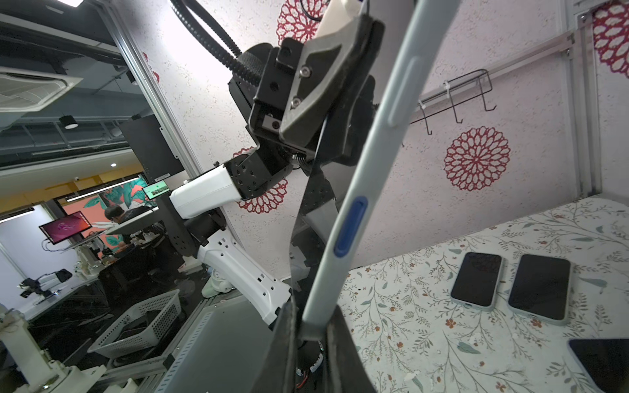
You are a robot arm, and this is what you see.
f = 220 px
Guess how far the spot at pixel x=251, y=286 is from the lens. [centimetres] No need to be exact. That's 42 cm.
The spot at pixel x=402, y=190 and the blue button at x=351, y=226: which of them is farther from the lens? The spot at pixel x=402, y=190 is further away.
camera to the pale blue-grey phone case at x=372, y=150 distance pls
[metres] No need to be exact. I'd say 0.07 m.
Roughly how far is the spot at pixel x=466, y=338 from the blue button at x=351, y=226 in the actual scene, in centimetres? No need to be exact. They're about 47 cm apart.
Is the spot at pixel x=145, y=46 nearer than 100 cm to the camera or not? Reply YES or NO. YES
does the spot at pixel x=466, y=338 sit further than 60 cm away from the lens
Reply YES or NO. NO
